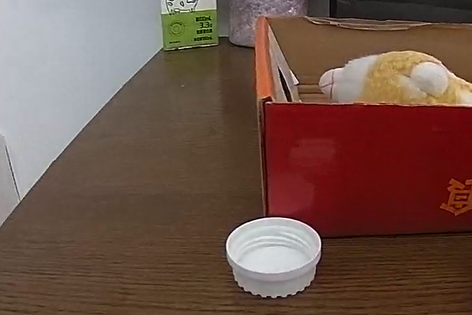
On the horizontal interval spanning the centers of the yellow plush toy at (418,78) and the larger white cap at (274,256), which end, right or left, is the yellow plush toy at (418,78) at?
right

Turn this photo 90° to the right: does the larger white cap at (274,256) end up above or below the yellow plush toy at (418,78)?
above

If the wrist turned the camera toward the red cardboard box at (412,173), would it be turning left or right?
right

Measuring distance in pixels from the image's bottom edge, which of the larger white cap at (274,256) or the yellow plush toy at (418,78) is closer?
the larger white cap

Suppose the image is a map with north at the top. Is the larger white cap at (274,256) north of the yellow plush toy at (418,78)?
no

